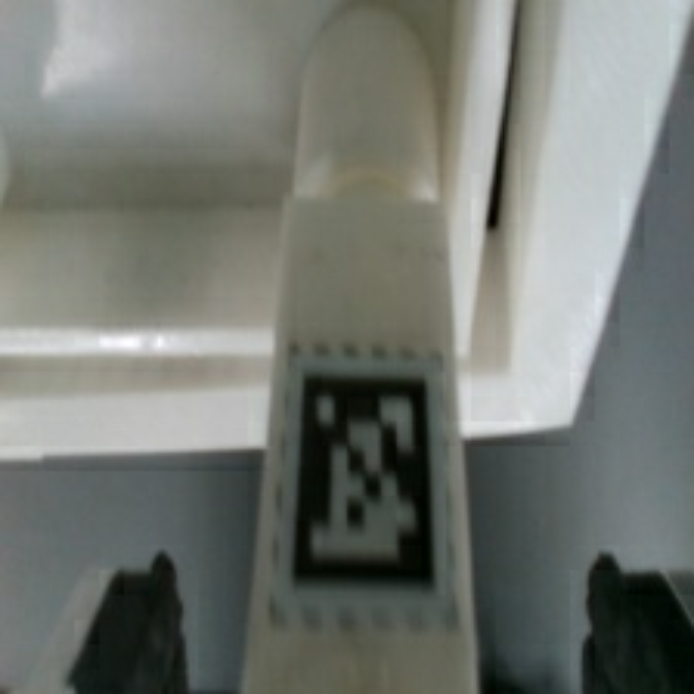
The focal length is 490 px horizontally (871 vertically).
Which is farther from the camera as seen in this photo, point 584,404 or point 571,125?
point 584,404

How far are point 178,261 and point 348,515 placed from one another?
0.09 meters

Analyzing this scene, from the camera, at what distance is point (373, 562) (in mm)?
72

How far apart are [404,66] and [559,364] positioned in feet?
0.20

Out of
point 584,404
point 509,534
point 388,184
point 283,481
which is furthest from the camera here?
point 509,534

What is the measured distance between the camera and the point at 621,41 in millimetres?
83

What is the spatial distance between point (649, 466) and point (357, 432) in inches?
7.45

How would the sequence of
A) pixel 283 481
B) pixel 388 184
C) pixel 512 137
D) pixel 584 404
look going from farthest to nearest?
pixel 584 404 → pixel 512 137 → pixel 388 184 → pixel 283 481

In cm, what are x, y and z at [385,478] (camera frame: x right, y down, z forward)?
(0.5, 1.2, 7.6)

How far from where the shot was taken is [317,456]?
77 mm

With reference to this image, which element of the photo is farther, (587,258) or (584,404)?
(584,404)

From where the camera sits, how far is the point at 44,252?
143 millimetres

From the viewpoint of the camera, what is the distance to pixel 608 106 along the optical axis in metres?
0.09

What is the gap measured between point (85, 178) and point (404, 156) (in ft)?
0.32

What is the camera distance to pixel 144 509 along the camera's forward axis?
0.867 ft

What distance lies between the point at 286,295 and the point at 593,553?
0.23m

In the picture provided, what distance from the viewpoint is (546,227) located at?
0.343ft

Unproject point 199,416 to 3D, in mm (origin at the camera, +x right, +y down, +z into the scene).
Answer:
(-47, 13, 150)

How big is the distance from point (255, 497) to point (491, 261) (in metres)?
0.15

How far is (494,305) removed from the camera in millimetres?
134

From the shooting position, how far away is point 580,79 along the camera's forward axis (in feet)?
0.28

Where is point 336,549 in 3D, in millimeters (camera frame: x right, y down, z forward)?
(-2, 17, 73)

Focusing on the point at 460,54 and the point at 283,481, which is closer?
the point at 283,481
